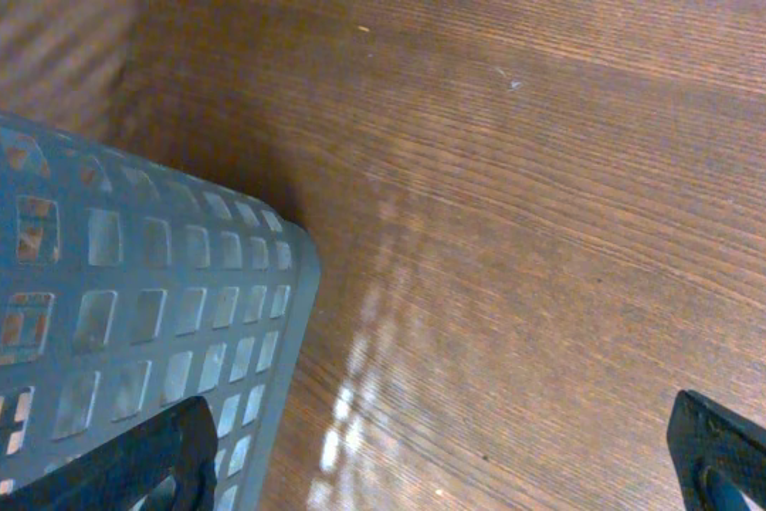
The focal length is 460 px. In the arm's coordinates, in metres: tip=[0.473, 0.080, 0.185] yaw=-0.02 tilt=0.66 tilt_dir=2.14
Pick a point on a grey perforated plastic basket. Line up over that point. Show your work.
Grey perforated plastic basket: at (155, 271)
Going straight down, the gripper lands at: (572, 338)
Offset right in the picture ≈ -0.158 m
Offset up in the picture ≈ 0.035 m
Picture right, in the arm's axes = (cos(yaw), sin(yaw)) = (cos(-0.02), sin(-0.02)) = (1.000, -0.020)
Picture up, in the arm's axes = (-sin(yaw), cos(yaw)) = (0.020, 1.000)
Move = offset right · picture right + offset up · picture up = -0.158 · (1.000, -0.020) + 0.035 · (0.020, 1.000) = (-0.157, 0.038) m
Goal = tip + move = (0.473, 0.080) + (-0.157, 0.038) = (0.316, 0.118) m
Distance to move = √((-0.157)² + 0.038²) = 0.162 m
Lined up before the move (within 0.02 m)? 0.162 ≥ 0.02, so no
